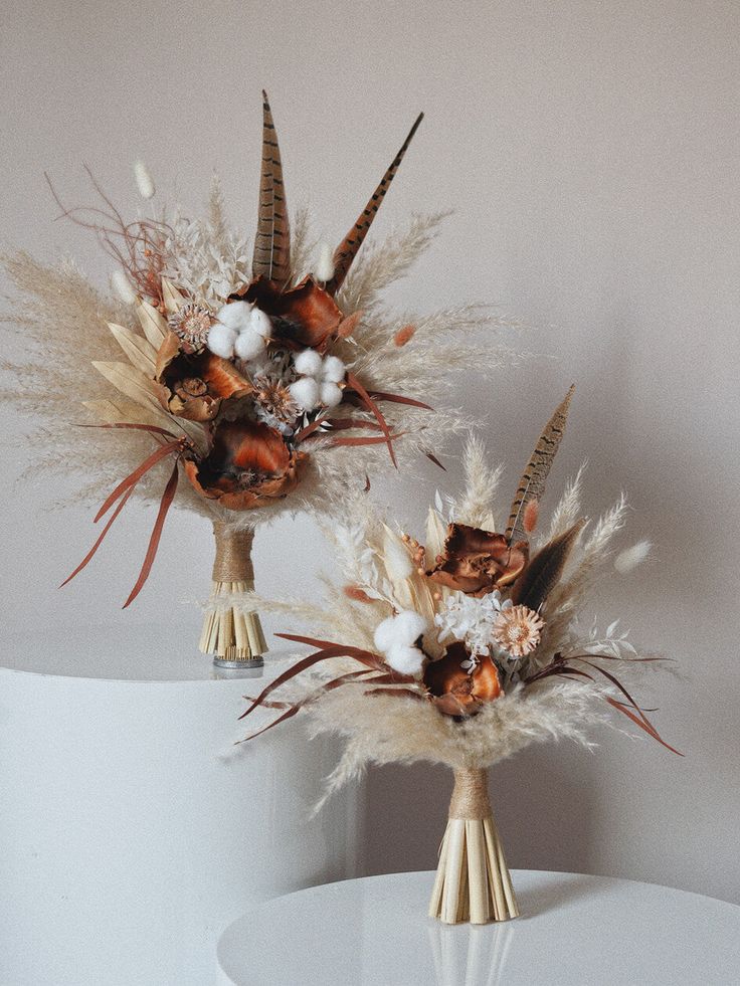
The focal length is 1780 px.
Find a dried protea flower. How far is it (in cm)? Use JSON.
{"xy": [244, 465], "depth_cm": 153.9}
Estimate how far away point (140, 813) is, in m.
1.53
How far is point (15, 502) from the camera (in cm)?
198.6
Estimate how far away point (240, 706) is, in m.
1.53
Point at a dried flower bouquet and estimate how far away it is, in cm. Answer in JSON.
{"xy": [466, 654], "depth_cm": 140.2}
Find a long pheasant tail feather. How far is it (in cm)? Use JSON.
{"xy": [271, 211], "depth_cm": 150.7}
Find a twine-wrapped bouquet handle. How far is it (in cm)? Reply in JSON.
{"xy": [472, 859], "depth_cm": 144.6}
